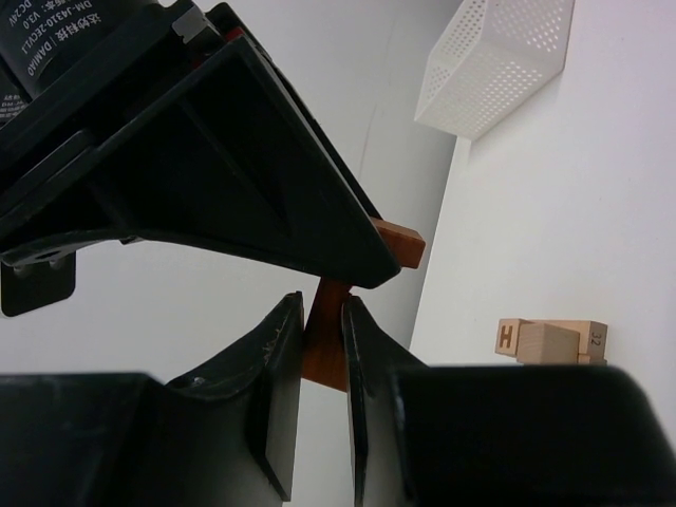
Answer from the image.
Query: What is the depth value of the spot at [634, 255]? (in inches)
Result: Looks like 11.3 in.
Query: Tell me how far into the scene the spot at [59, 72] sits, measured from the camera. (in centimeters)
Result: About 12.5 cm.
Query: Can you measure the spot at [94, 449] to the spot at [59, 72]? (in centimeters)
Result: I get 13.5 cm.
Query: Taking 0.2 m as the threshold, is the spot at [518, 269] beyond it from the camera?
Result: yes
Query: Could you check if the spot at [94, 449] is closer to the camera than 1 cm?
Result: no
